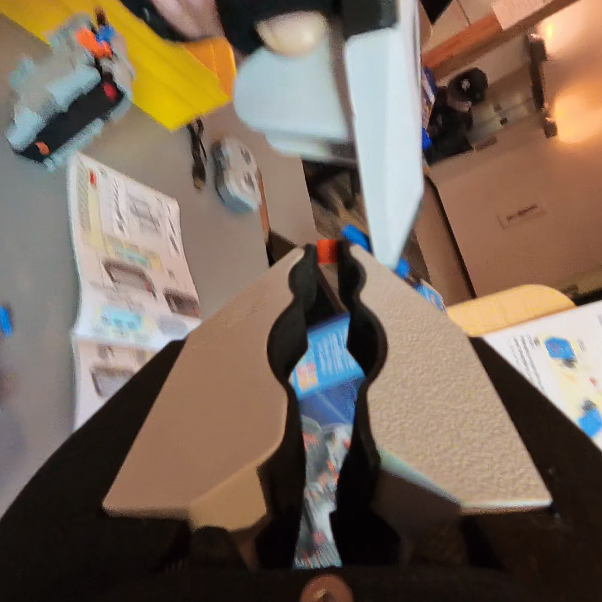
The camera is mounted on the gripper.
Input: Check which of the spot at (x=330, y=252) and the open instruction manual @ (x=126, y=263) is farther from the camera.
Output: open instruction manual @ (x=126, y=263)
Input: Check which of the spot at (x=21, y=191) and the spot at (x=143, y=141) is farther from the camera.
Output: spot at (x=143, y=141)
Input: Check which of the spot at (x=152, y=54) and the spot at (x=542, y=468) is farther from the camera.
Output: spot at (x=152, y=54)
Input: Check which of the spot at (x=484, y=304) and the spot at (x=282, y=549) is farther from the camera.
Output: spot at (x=484, y=304)
